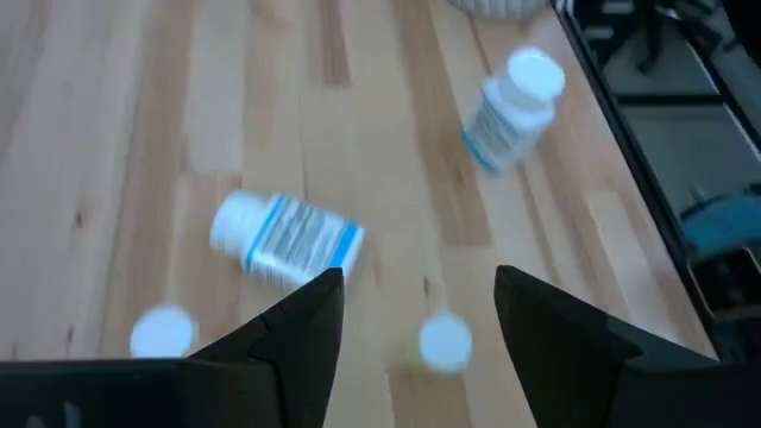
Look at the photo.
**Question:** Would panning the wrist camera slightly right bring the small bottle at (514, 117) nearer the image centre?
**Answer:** Yes.

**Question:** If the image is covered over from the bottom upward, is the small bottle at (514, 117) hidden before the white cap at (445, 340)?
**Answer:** No.

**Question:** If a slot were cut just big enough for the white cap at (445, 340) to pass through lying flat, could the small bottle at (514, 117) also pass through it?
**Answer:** No.

